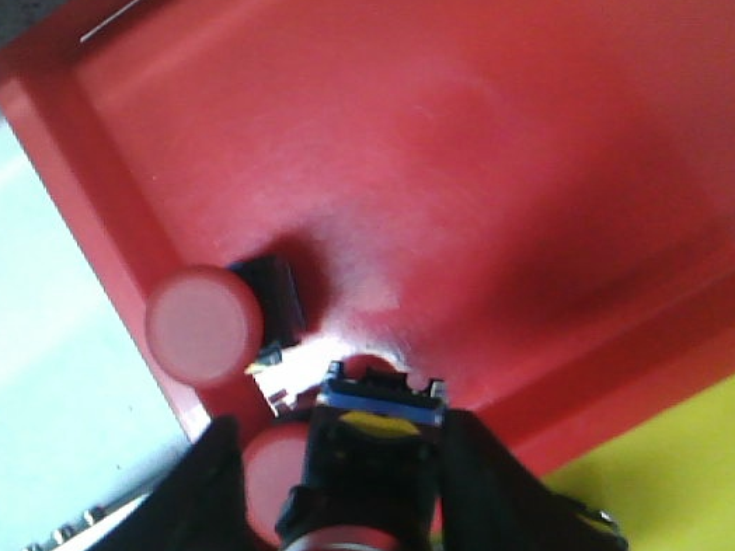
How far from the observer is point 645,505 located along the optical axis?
27.4cm

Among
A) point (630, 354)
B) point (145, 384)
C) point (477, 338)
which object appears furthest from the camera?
point (145, 384)

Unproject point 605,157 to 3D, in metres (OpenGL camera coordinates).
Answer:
(0.090, 0.045, -0.269)

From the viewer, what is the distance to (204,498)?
86 mm

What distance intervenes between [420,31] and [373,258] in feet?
0.300

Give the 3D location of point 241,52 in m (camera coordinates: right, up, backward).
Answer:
(-0.052, 0.092, -0.284)

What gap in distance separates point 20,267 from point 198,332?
13.8cm

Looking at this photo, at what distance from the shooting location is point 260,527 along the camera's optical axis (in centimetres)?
21.1

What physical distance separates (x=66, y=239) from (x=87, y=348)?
49 millimetres

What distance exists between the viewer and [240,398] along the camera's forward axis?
27.6cm

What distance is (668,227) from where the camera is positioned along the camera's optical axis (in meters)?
0.267

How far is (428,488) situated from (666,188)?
198mm

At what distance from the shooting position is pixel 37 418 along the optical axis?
30.5 centimetres

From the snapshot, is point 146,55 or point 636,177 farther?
point 146,55

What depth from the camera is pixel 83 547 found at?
8.96 inches

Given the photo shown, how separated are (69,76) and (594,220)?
22.1 centimetres

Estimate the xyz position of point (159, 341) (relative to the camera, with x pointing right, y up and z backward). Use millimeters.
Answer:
(-65, -21, -214)

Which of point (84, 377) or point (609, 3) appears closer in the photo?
point (609, 3)

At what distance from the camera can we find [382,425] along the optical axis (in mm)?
112

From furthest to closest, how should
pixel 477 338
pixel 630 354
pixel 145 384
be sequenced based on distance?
pixel 145 384
pixel 477 338
pixel 630 354

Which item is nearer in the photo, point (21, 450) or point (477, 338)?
point (477, 338)

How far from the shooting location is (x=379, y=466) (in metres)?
0.110

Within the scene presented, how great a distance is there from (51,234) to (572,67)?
0.228 m
